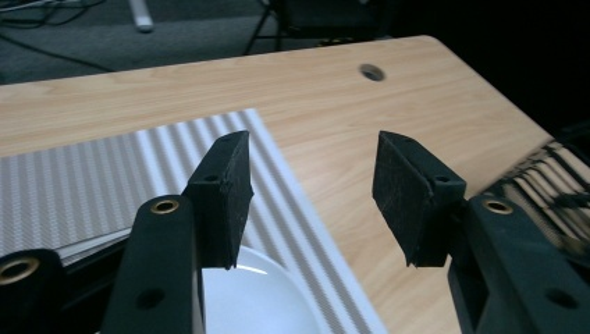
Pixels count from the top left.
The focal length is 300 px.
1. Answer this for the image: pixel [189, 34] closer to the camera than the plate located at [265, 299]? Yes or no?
No
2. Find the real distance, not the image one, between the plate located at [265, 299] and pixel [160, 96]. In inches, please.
Roughly 11.3in
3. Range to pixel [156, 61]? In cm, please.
Roughly 142.6cm
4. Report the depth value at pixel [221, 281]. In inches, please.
Roughly 10.6in
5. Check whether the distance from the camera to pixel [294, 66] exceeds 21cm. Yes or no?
Yes
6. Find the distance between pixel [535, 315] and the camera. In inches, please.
Roughly 1.8in
